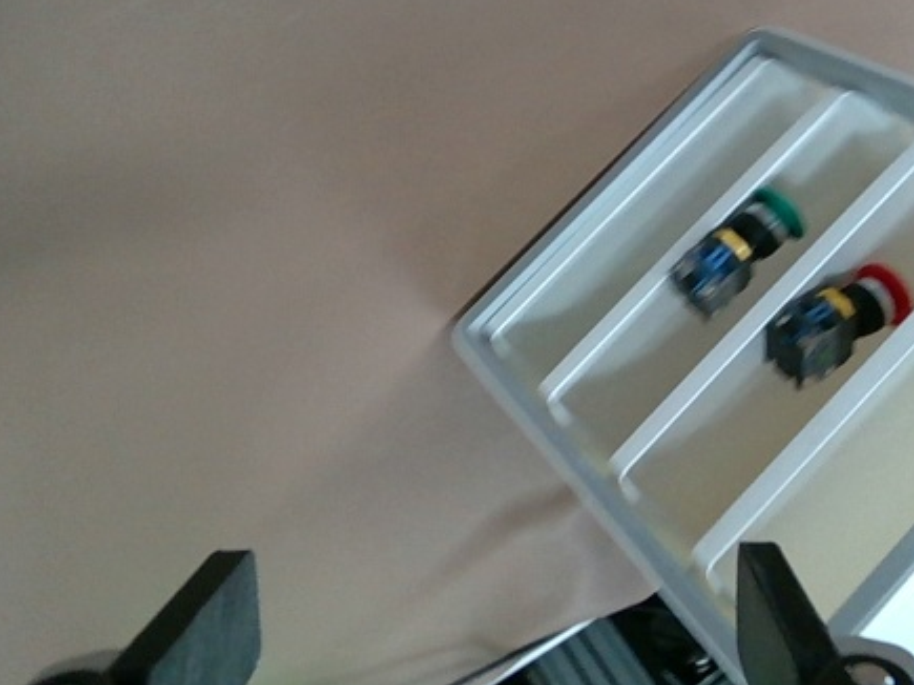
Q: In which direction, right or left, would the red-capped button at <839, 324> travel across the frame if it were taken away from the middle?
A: Right
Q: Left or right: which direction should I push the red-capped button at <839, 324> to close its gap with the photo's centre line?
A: Left
